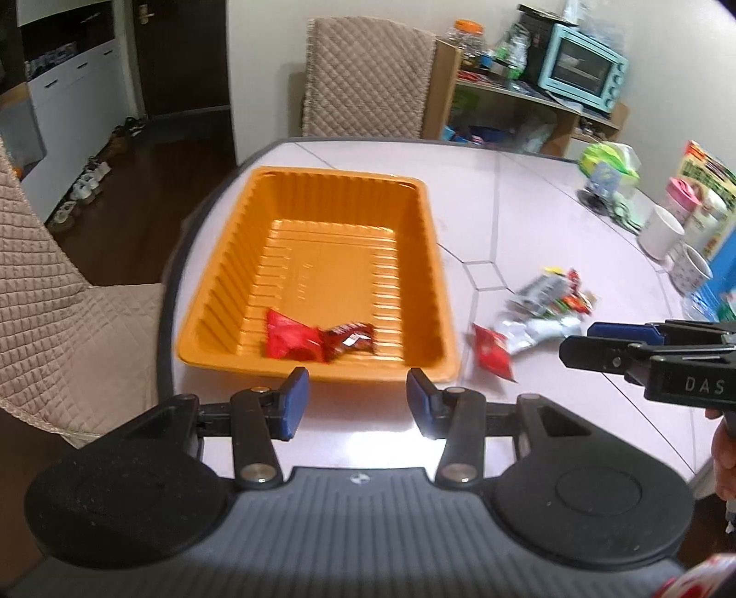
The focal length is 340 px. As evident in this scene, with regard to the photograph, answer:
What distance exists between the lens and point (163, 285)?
355 millimetres

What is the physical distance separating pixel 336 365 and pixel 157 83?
10.309ft

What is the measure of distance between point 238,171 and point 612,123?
1551 mm

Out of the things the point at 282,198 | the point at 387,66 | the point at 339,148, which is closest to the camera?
the point at 282,198

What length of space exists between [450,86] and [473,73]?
0.538 ft

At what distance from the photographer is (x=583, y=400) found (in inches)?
11.94

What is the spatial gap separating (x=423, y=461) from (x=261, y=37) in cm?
141.2

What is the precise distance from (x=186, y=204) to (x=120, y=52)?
179.1 centimetres

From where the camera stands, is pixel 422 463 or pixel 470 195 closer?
pixel 422 463

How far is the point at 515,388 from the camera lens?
311 mm

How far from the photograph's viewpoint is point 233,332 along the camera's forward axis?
306mm

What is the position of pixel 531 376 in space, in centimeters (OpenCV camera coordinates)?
(18.1, 9.0, 32.1)

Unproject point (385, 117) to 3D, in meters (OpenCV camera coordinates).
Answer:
(0.096, -0.630, 1.131)

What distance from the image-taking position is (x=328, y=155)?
56.8 cm

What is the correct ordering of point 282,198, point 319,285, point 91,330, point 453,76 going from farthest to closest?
point 453,76 → point 91,330 → point 282,198 → point 319,285

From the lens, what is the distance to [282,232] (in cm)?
41.8

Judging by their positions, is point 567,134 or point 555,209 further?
point 567,134

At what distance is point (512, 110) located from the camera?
4.478 feet

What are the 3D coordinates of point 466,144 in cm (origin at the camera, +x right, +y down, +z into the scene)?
(23.2, -31.6, 66.9)

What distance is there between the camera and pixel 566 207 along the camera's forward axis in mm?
558

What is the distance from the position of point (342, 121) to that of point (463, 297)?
3.199ft

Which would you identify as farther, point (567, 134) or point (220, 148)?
point (220, 148)

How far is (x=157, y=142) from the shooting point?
82.59 inches
